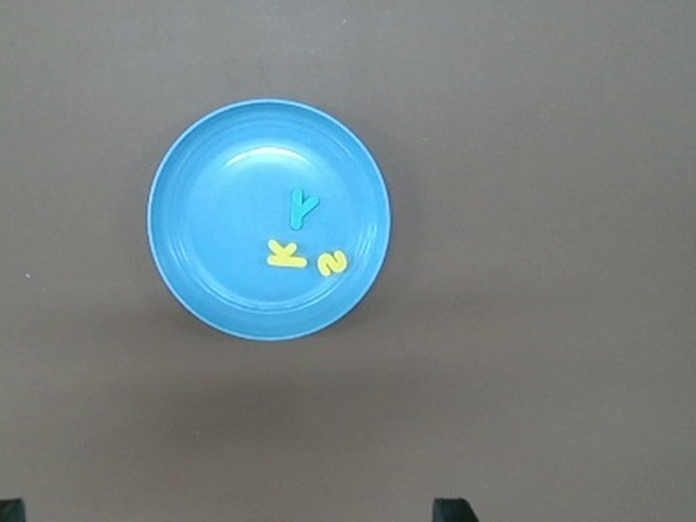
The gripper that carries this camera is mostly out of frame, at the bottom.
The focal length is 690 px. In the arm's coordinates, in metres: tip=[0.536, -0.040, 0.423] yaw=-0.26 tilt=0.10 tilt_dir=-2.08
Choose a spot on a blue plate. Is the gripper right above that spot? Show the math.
Blue plate: pixel (267, 206)
Where the gripper would land: (275, 237)
Offset right in the picture ≈ -0.007 m
Offset up in the picture ≈ 0.025 m
Picture right, in the arm's axes = (cos(yaw), sin(yaw)) = (cos(-0.26), sin(-0.26)) = (0.966, -0.257)
Picture up, in the arm's axes = (-sin(yaw), cos(yaw)) = (0.257, 0.966)
Move = offset right · picture right + offset up · picture up = -0.007 · (0.966, -0.257) + 0.025 · (0.257, 0.966) = (0.000, 0.026) m
New position = tip + move = (0.536, -0.040) + (0.000, 0.026) = (0.536, -0.014) m
Distance to move = √(0.000² + 0.026²) = 0.026 m
Lined up (within 0.02 m)? 0.026 ≥ 0.02, so no
